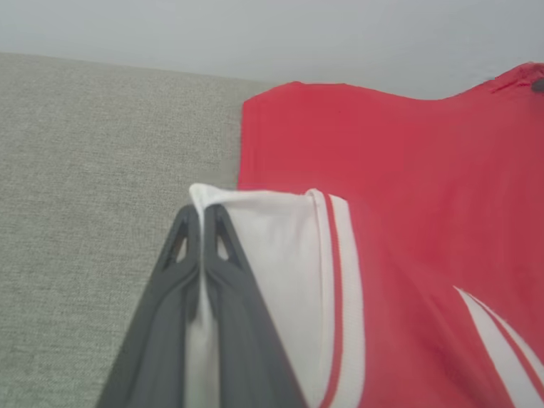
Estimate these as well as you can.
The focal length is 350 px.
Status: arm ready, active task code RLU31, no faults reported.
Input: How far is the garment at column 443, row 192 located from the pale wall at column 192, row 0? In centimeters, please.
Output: 42.4
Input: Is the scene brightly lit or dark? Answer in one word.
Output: Bright
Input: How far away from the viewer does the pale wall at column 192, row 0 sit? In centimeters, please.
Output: 48.0
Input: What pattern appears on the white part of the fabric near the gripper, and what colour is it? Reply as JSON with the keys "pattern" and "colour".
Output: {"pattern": "stripe", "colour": "red"}
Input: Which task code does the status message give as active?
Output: The active task code is RLU31.
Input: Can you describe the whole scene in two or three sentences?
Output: A dark gripper is pinching the white part of a red and white piece of fabric. The fabric is spread over a grey textured surface, with a plain pale area behind it. Another small dark object touches the red fabric at the right edge of the view.
